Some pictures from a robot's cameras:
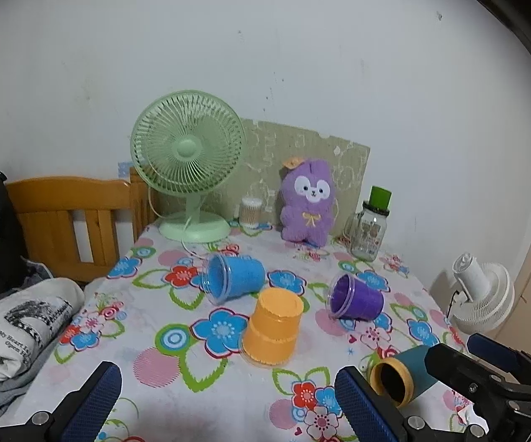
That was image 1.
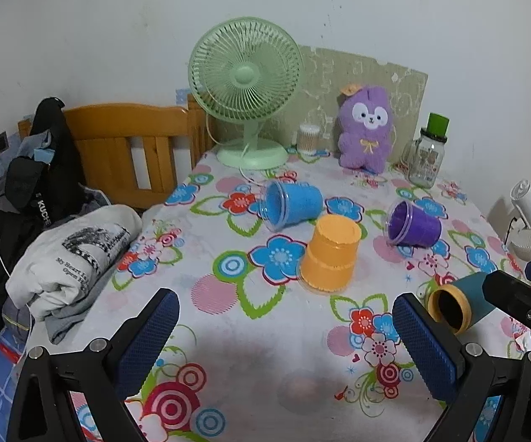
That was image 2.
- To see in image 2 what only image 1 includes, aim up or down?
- up
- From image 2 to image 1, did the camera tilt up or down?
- up
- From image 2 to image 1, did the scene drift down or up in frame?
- down
